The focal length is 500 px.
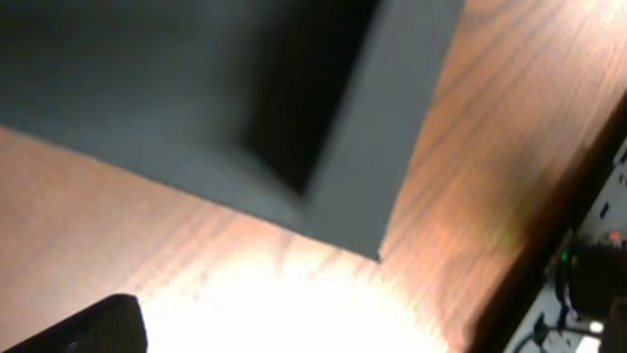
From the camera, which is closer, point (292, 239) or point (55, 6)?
point (55, 6)

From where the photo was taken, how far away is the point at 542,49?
15.56 inches

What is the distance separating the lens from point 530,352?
0.373 m

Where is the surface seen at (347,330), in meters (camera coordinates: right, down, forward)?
(0.024, 0.104, 0.341)

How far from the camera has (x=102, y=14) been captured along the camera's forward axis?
19.5cm

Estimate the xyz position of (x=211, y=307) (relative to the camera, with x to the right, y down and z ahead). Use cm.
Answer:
(-5.9, 7.7, 30.5)

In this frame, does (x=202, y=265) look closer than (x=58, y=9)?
No

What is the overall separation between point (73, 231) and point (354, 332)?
0.607 feet

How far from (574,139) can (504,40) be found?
116 millimetres

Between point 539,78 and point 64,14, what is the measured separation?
35.0cm

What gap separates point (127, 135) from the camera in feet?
0.658

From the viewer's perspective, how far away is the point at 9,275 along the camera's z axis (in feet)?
0.871

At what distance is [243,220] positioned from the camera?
1.014 feet

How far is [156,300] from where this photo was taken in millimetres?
293

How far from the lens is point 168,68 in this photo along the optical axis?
0.672 ft

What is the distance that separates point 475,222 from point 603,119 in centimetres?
17.5

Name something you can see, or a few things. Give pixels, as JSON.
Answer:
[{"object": "container", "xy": [214, 25]}]

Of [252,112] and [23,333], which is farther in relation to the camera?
[23,333]
